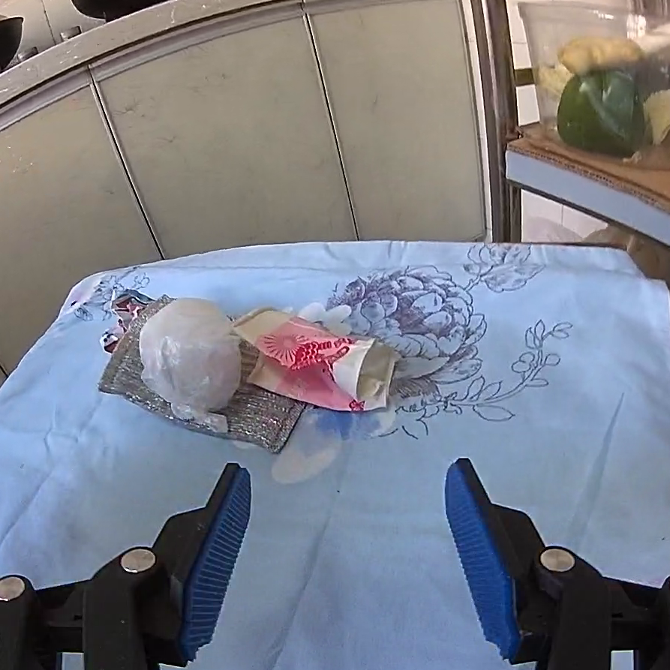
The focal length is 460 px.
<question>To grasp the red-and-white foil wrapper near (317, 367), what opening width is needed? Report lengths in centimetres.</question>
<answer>I'd put it at 4.3 centimetres.</answer>
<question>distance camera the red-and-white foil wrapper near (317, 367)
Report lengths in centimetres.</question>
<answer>Roughly 24.4 centimetres from the viewpoint.</answer>
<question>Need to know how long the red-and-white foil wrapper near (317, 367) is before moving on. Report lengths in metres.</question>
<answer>I'd put the red-and-white foil wrapper near (317, 367) at 0.078 metres.</answer>
